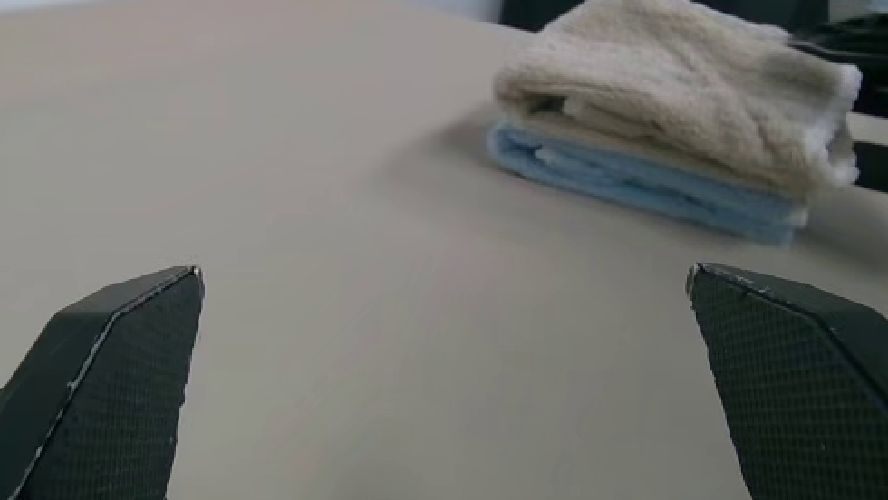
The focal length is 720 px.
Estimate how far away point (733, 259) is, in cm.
32.8
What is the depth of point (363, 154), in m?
0.398
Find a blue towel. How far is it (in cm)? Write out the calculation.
Position in the image: (618, 178)
Opposite edges: (488, 144), (798, 226)
Size in pixels = √((798 - 488)² + (226 - 144)²) = 321 px
Actual size ≈ 15.7 cm
Distance from the camera = focal length · actual size / size in pixels = 720 · 15.7 / 321 = 35.2 cm
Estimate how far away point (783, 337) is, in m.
0.079
